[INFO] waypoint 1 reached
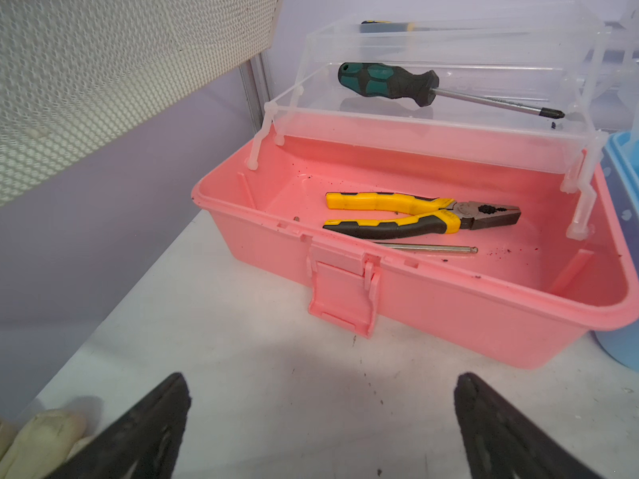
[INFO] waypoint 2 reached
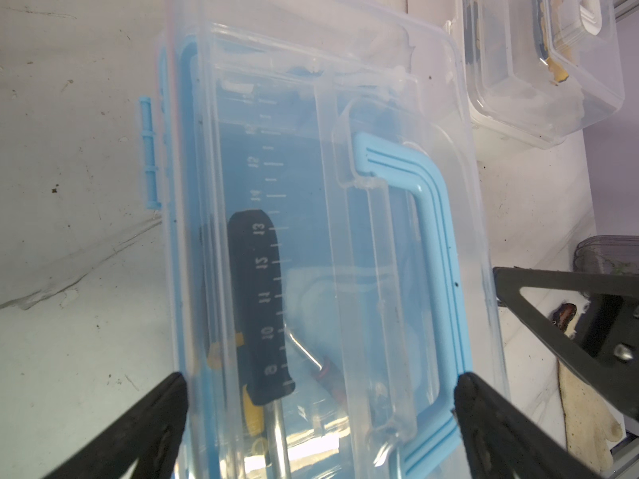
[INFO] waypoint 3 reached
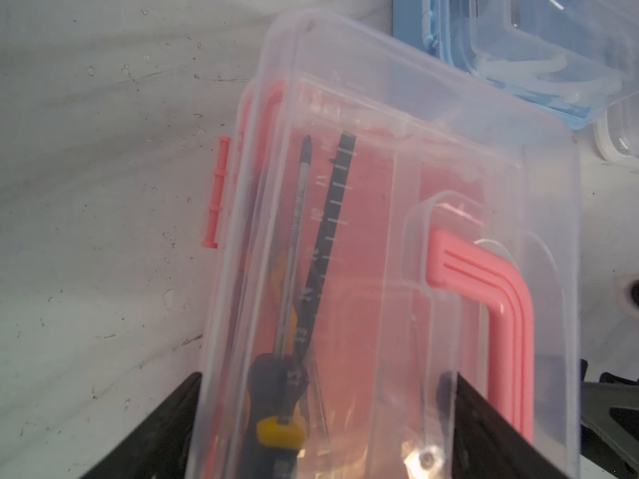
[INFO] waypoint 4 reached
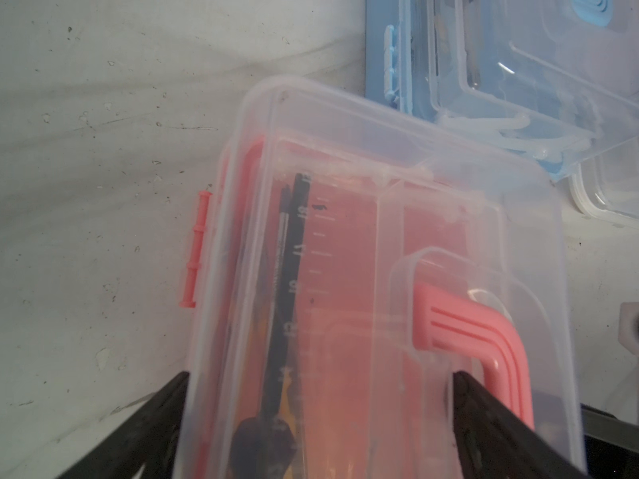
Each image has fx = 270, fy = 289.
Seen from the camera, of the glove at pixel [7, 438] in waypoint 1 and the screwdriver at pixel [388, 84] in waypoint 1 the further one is the screwdriver.
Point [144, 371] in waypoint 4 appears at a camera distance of 16.3 centimeters.
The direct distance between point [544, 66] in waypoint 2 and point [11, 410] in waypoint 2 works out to 43.7 centimeters.
